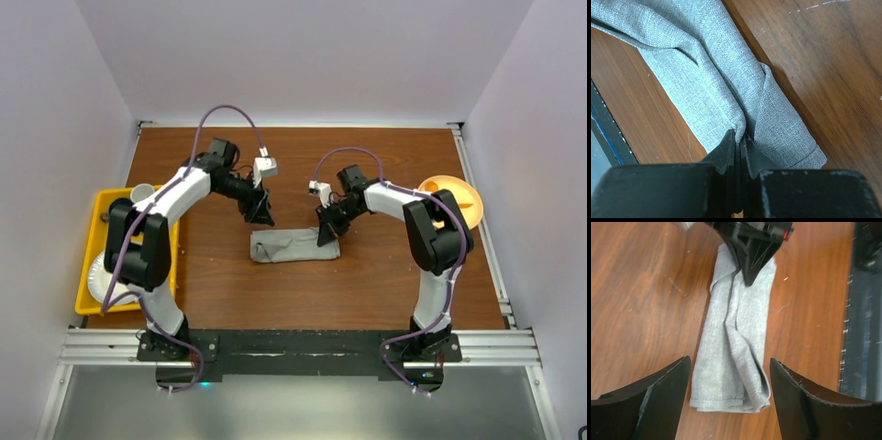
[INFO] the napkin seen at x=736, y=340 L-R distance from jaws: Right 0.5 cm.
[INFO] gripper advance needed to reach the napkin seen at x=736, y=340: 7.6 cm.
